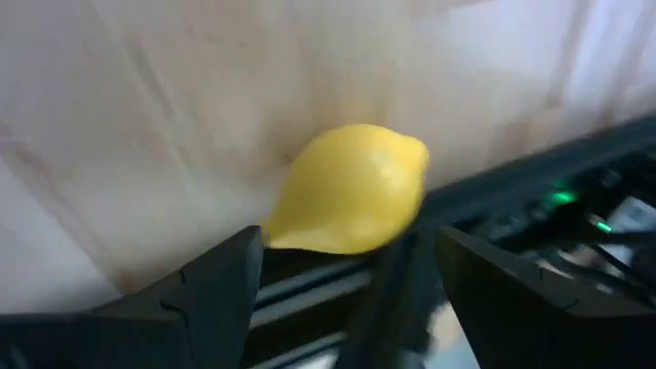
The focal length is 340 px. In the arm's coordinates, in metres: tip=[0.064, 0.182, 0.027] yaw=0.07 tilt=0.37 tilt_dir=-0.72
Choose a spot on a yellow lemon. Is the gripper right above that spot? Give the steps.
Yellow lemon: pixel (349, 190)
Spot straight below the gripper: (355, 233)
Gap right in the picture ≈ -0.001 m
Gap up in the picture ≈ 0.013 m
Picture right, in the arm's axes = (cos(yaw), sin(yaw)) = (cos(0.07), sin(0.07)) = (0.998, 0.070)
Picture up, in the arm's axes = (-sin(yaw), cos(yaw)) = (-0.070, 0.998)
Move = gap right * picture right + gap up * picture up = -0.001 * (0.998, 0.070) + 0.013 * (-0.070, 0.998) = (-0.002, 0.013) m
New position = tip + move = (0.064, 0.182) + (-0.002, 0.013) = (0.062, 0.195) m
Distance to move = sqrt((-0.002)^2 + 0.013^2) = 0.013 m
Lined up (within 0.02 m)? 0.013 < 0.02, so yes
